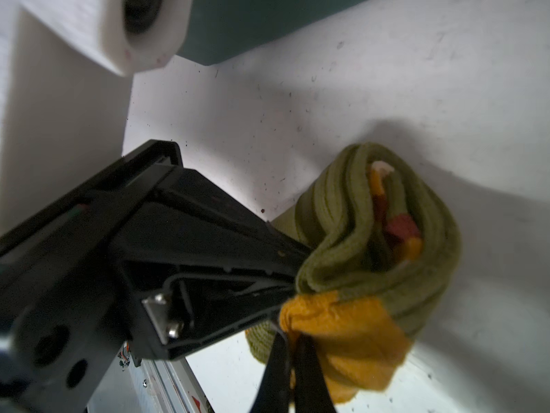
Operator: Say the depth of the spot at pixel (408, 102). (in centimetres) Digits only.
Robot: 9.3
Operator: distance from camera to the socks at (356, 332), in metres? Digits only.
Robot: 0.071
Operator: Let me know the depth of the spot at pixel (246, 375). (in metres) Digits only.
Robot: 0.192
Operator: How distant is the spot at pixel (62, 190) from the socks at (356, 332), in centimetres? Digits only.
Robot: 10.2
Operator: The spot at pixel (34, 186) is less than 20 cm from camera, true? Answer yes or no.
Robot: Yes.
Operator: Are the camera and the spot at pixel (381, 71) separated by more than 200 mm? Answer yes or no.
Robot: No.
